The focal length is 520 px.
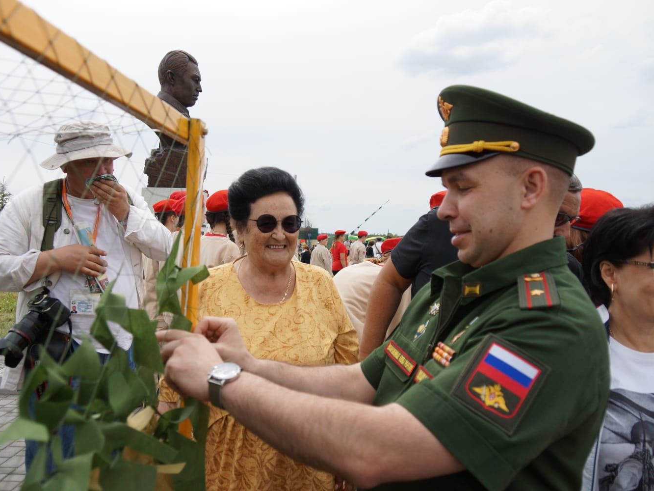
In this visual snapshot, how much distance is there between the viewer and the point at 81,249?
2.53 metres

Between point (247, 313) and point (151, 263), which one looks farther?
point (151, 263)

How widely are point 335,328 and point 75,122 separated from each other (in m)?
1.52

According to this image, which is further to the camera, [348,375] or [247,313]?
[247,313]

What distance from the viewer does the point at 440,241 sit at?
290cm

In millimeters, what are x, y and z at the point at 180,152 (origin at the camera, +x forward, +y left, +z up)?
(1918, 544, 345)

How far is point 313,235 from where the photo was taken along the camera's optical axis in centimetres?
3349

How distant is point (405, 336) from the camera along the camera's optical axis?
1809mm

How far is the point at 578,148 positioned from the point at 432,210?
4.85ft

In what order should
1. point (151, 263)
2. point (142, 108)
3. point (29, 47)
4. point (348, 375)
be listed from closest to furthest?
1. point (29, 47)
2. point (142, 108)
3. point (348, 375)
4. point (151, 263)

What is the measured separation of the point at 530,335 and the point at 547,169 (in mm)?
524

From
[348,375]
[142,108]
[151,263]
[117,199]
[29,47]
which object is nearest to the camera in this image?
[29,47]

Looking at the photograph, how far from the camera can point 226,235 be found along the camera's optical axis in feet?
14.0

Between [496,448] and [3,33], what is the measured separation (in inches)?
53.4

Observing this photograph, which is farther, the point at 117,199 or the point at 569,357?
the point at 117,199

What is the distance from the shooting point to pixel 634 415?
2.04 m

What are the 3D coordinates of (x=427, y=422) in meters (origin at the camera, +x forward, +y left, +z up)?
(1.22, -0.23, -0.41)

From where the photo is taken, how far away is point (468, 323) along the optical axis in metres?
1.52

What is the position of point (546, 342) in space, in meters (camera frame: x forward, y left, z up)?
(1.24, -0.52, -0.23)

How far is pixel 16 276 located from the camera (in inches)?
98.0

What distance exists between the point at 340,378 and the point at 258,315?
0.67 m

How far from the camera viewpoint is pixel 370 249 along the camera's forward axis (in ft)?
53.0

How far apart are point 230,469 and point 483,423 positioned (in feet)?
4.59
